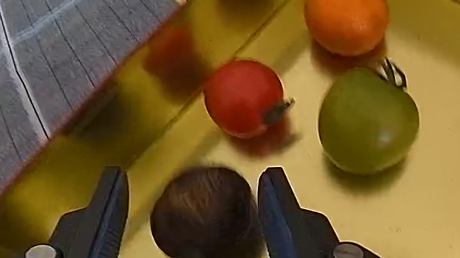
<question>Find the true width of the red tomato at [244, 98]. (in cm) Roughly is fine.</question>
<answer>3 centimeters.</answer>
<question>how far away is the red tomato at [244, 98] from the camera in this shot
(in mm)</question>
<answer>149 millimeters.</answer>
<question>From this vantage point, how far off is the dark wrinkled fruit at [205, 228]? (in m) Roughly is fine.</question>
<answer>0.12 meters.</answer>
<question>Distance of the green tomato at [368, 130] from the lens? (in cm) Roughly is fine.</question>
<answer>12 centimeters.</answer>
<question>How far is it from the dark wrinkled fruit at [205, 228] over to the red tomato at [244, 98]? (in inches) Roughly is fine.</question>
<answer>2 inches.</answer>
